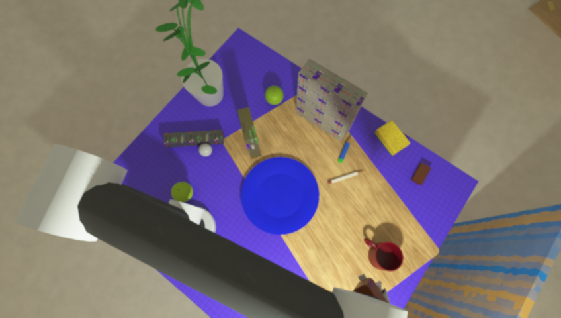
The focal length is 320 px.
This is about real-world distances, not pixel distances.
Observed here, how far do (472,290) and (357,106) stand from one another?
698 mm

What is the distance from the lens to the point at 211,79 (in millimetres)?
1014

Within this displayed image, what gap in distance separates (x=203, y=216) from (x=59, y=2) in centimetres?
195.8

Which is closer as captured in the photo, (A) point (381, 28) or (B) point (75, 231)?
(B) point (75, 231)

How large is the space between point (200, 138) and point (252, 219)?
12.42 inches

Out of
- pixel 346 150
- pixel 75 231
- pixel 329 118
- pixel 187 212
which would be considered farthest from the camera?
pixel 346 150

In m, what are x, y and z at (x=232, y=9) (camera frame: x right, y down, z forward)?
(-0.300, -0.933, 1.976)

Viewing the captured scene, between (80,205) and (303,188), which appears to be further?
(303,188)

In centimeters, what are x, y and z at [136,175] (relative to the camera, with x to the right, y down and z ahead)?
(-47.8, 5.6, 104.9)

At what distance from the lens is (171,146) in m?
1.06

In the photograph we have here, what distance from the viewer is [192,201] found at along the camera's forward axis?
102.2 cm

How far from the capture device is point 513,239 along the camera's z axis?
967 mm

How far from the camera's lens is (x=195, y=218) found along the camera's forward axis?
2.717ft

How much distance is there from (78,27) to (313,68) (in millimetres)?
1830

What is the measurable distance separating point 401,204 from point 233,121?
620 millimetres

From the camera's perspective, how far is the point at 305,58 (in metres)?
1.86

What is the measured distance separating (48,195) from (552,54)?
2453 millimetres

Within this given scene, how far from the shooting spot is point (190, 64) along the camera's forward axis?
3.381 feet

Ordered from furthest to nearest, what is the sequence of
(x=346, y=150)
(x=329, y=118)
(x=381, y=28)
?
1. (x=381, y=28)
2. (x=346, y=150)
3. (x=329, y=118)

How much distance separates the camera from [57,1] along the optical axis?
6.629 ft

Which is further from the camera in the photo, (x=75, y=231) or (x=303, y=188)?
(x=303, y=188)

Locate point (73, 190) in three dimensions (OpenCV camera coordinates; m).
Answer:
(-0.254, 0.039, 0.389)

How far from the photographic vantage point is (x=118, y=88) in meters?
1.83
